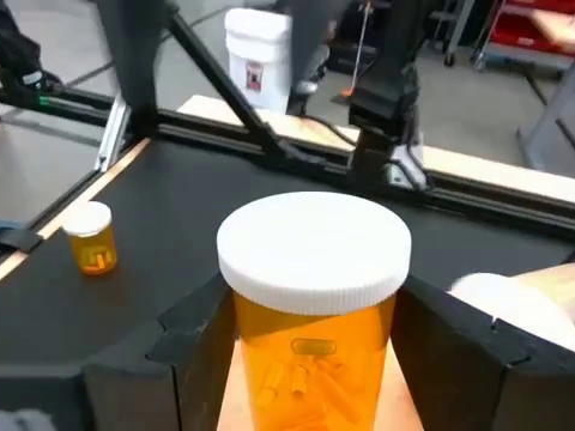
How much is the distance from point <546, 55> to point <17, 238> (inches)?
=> Looks like 173.0 in.
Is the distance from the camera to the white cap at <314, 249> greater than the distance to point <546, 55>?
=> No.
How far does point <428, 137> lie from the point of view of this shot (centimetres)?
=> Approximately 259.0 cm.
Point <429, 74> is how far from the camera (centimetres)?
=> It's about 355.2 cm away.
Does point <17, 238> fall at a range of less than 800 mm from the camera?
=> Yes.
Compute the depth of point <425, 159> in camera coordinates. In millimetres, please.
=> Maybe 670 mm.
